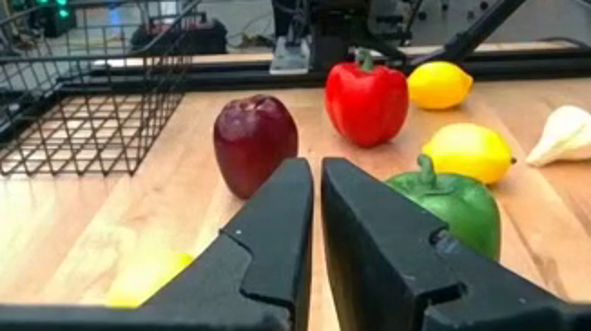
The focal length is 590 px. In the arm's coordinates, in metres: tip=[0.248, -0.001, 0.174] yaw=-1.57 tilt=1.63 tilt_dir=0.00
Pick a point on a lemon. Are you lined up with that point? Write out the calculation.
Lemon: at (468, 151)
Spot straight below the gripper: below the image
Error right in the image ~ 0.145 m
Error up in the image ~ 0.340 m
Image right, in the arm's axes = (cos(yaw), sin(yaw)) = (cos(-1.57), sin(-1.57)) = (0.001, -1.000)
Image up, in the arm's axes = (-sin(yaw), cos(yaw)) = (1.000, 0.001)
Move = error right * image right + error up * image up = 0.145 * (0.001, -1.000) + 0.340 * (1.000, 0.001) = (0.340, -0.145) m
Goal = tip + move = (0.248, -0.001) + (0.340, -0.145) = (0.588, -0.146) m
Length of the move = sqrt(0.340**2 + (-0.145)**2) = 0.370 m
Lined up (within 0.02 m)? 0.370 >= 0.02, so no
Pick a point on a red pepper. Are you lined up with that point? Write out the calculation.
Red pepper: at (368, 105)
Spot straight below the gripper: below the image
Error right in the image ~ 0.079 m
Error up in the image ~ 0.422 m
Image right, in the arm's axes = (cos(yaw), sin(yaw)) = (cos(-1.57), sin(-1.57)) = (0.001, -1.000)
Image up, in the arm's axes = (-sin(yaw), cos(yaw)) = (1.000, 0.001)
Move = error right * image right + error up * image up = 0.079 * (0.001, -1.000) + 0.422 * (1.000, 0.001) = (0.422, -0.079) m
Goal = tip + move = (0.248, -0.001) + (0.422, -0.079) = (0.670, -0.080) m
Length of the move = sqrt(0.422**2 + (-0.079)**2) = 0.429 m
Lined up (within 0.02 m)? 0.429 >= 0.02, so no
